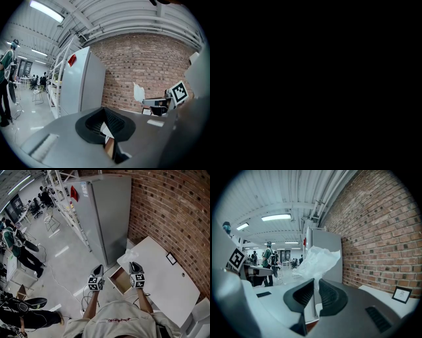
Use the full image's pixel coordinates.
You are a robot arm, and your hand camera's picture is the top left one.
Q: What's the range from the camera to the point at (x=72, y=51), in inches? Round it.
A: 40 inches.
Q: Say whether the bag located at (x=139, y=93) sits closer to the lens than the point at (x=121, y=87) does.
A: Yes.
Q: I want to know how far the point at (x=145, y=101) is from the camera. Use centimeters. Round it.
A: 17 centimeters.
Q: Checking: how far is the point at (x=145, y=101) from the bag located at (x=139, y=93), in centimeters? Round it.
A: 5 centimeters.
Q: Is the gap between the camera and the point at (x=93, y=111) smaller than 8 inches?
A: Yes.
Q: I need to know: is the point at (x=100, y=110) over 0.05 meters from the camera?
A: Yes.
